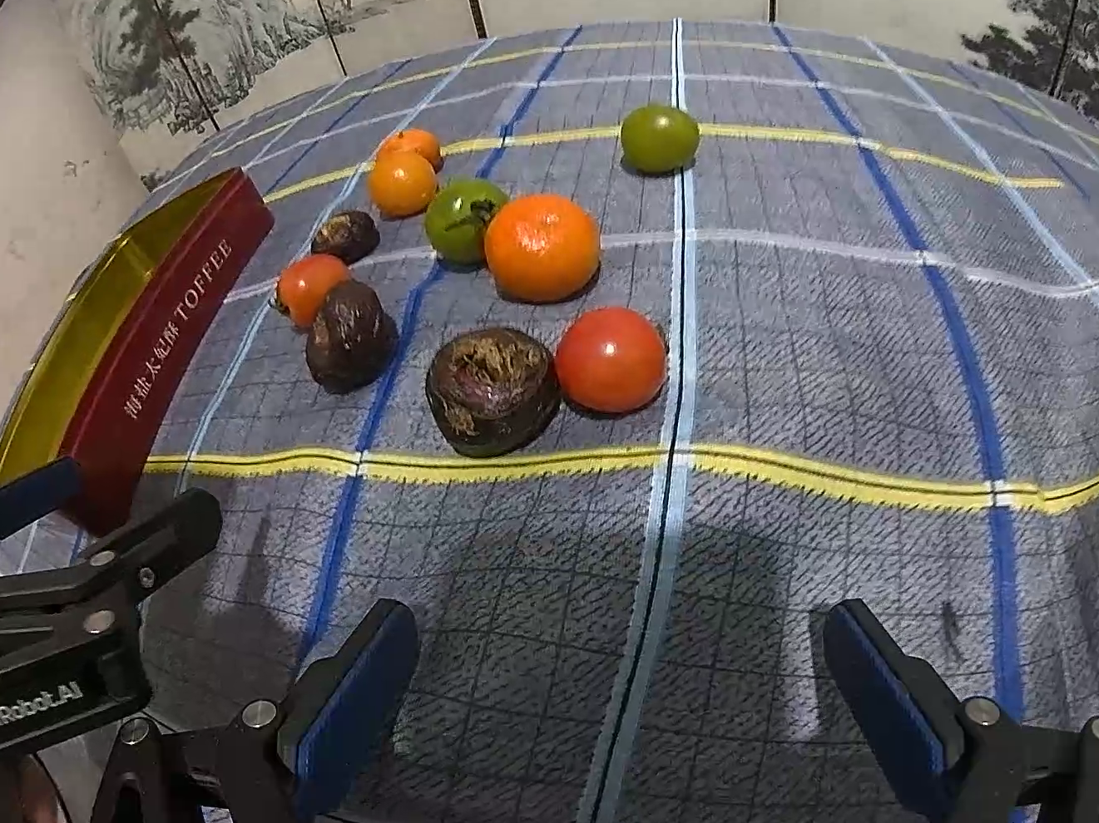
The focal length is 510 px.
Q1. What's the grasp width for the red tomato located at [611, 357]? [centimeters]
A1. 3.1 centimetres

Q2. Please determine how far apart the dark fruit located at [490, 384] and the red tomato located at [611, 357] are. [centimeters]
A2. 3.4 centimetres

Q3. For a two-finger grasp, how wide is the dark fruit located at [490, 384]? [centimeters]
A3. 3.7 centimetres

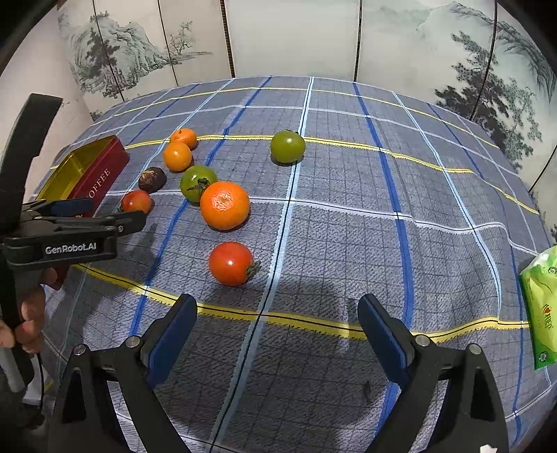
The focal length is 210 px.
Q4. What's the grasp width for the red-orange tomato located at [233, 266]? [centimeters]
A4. 3.0 centimetres

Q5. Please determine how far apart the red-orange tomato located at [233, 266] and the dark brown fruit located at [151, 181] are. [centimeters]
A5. 15.6 centimetres

